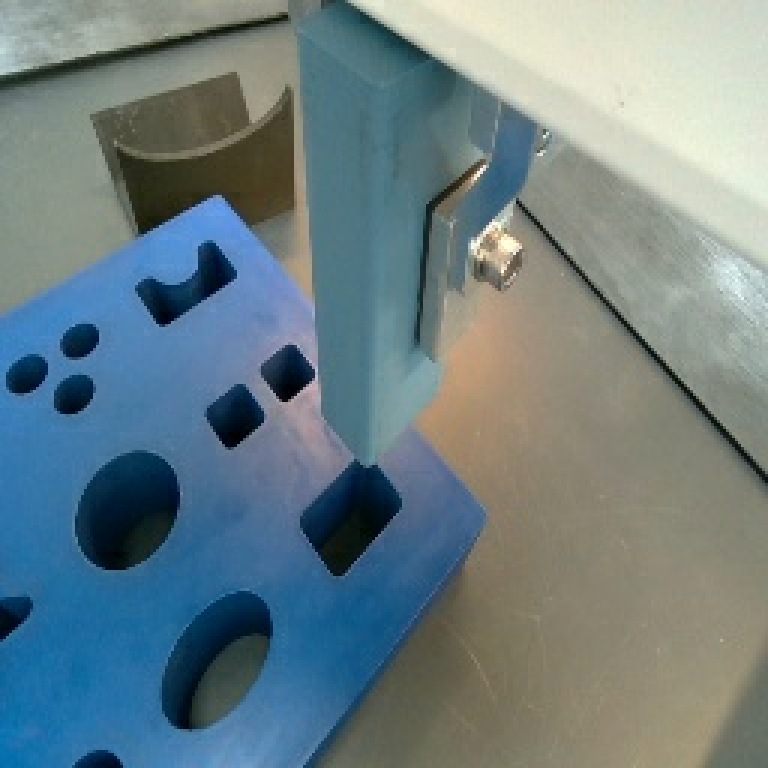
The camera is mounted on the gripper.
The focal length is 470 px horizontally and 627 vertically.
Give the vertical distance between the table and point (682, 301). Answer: 3 cm
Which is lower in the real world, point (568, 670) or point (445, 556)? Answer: point (568, 670)
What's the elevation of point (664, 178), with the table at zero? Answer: 22 cm
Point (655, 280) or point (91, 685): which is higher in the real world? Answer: point (91, 685)
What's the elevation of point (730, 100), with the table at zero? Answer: 22 cm
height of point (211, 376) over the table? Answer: 5 cm
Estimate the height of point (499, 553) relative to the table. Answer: 0 cm
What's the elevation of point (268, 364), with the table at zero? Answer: 5 cm
